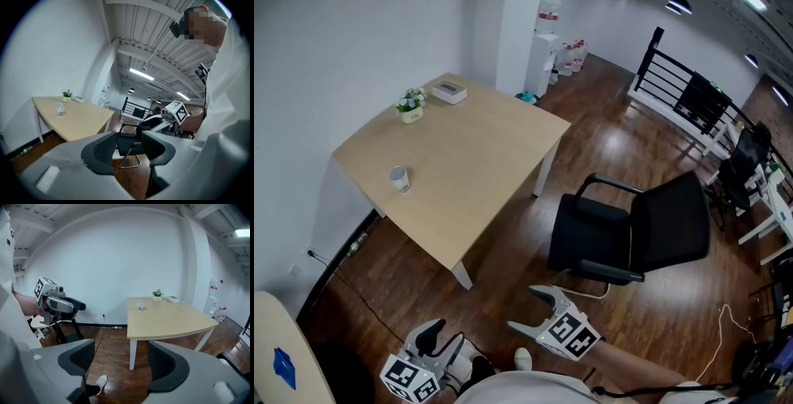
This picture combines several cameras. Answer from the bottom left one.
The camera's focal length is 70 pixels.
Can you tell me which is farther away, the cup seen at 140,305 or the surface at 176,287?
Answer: Of the cup seen at 140,305 and the surface at 176,287, the more distant from the viewpoint is the surface at 176,287.
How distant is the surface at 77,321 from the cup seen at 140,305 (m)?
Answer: The distance separating the cup seen at 140,305 and the surface at 77,321 is roughly 1.804 m.
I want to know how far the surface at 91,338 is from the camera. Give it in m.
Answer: In camera coordinates, the surface at 91,338 has a depth of 1.241 m.
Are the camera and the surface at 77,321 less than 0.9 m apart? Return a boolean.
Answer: False
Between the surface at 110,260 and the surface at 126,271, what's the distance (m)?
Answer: The segment joining the surface at 110,260 and the surface at 126,271 has a length of 0.350 m.
